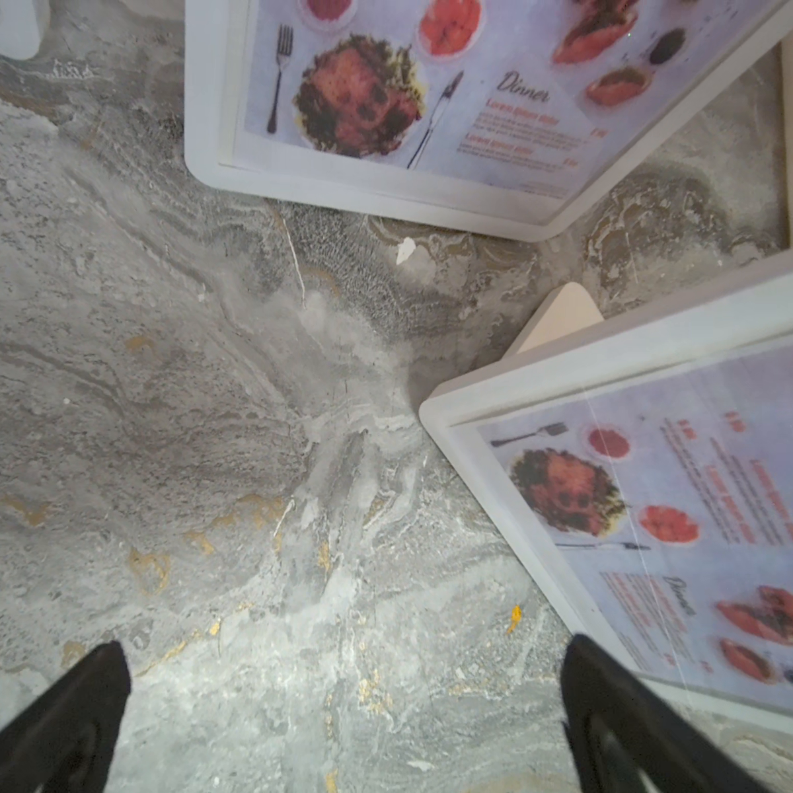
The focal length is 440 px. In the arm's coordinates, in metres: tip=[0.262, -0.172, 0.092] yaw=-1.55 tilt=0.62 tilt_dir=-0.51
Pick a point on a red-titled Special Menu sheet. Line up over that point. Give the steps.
Red-titled Special Menu sheet: at (756, 493)
Where the gripper would land: (272, 559)
Offset right in the picture ≈ 0.113 m
Offset up in the picture ≈ 0.030 m
Picture right, in the arm's axes = (cos(yaw), sin(yaw)) = (cos(-1.55), sin(-1.55)) = (0.021, -1.000)
Picture up, in the arm's axes = (-sin(yaw), cos(yaw)) = (1.000, 0.021)
Move = offset right · picture right + offset up · picture up = 0.113 · (0.021, -1.000) + 0.030 · (1.000, 0.021) = (0.032, -0.112) m
Goal = tip + move = (0.262, -0.172) + (0.032, -0.112) = (0.294, -0.284) m
Length of the move = √(0.032² + (-0.112)²) = 0.116 m
Lined up already (within 0.02 m)? 0.116 ≥ 0.02, so no
